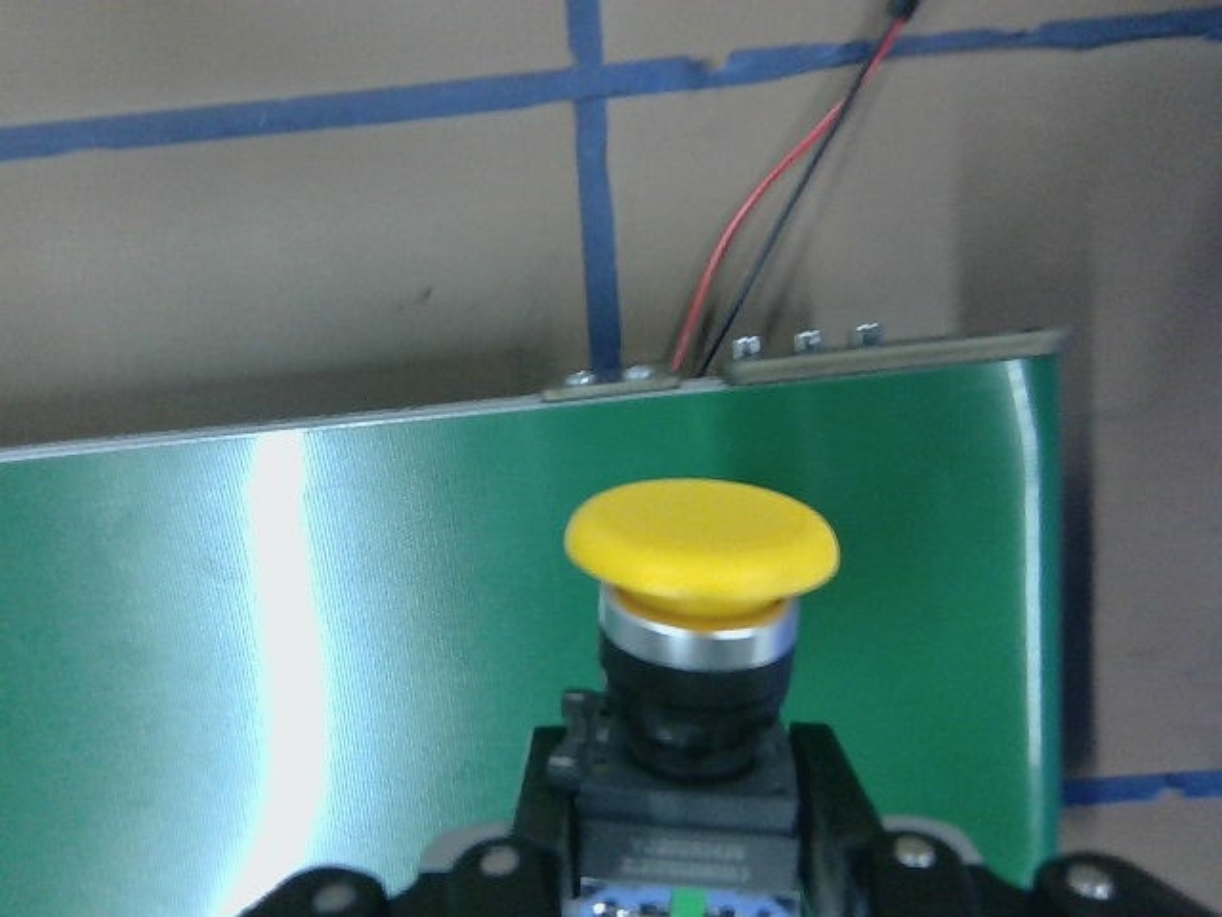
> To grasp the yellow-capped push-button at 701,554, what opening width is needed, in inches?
roughly 1.7 inches
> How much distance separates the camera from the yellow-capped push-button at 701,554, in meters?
roughly 0.134 meters
